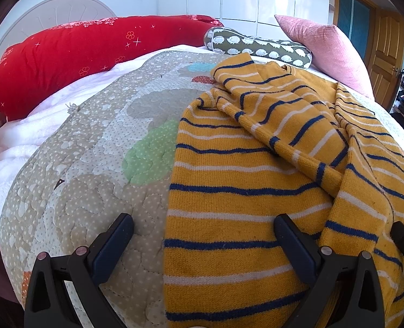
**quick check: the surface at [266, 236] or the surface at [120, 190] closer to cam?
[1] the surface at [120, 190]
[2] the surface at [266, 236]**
2

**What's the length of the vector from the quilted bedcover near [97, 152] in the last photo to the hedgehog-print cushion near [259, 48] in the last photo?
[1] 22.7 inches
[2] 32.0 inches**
1

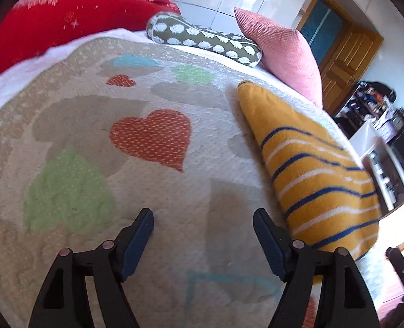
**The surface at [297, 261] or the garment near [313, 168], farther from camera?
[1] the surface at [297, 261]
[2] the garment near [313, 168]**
2

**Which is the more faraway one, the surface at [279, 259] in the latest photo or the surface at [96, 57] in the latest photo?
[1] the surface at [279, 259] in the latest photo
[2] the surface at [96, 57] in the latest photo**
2

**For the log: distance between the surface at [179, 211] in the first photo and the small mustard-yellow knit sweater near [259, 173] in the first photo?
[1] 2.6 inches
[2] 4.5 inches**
1

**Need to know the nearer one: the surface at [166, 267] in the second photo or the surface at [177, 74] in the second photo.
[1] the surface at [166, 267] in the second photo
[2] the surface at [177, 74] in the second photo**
1

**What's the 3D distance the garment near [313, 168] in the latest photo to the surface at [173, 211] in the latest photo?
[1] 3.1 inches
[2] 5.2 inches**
2

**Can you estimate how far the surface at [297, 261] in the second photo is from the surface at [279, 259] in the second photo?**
0.4 inches.

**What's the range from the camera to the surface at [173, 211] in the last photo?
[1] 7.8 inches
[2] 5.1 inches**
2

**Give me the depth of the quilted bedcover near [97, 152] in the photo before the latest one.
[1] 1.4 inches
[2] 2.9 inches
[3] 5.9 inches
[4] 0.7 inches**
3

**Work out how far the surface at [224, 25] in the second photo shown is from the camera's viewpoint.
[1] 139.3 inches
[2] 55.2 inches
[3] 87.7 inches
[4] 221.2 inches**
2

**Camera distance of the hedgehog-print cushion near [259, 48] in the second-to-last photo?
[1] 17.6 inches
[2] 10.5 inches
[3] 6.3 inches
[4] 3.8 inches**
1

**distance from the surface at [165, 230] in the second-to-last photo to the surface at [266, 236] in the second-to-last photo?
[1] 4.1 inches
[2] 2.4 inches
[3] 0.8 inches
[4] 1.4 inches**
2

